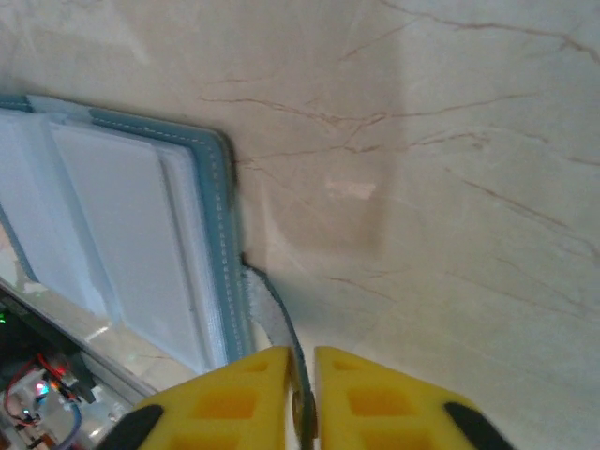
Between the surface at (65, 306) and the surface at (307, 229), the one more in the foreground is the surface at (307, 229).
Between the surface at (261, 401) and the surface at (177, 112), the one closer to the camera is the surface at (261, 401).
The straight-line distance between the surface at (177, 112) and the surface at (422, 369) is 9.3 cm.
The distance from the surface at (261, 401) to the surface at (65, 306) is 25.4 cm.
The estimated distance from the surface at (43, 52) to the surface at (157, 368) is 16.2 cm.
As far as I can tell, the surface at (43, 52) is 12.6 cm from the camera.
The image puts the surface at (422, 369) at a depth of 9.1 cm.
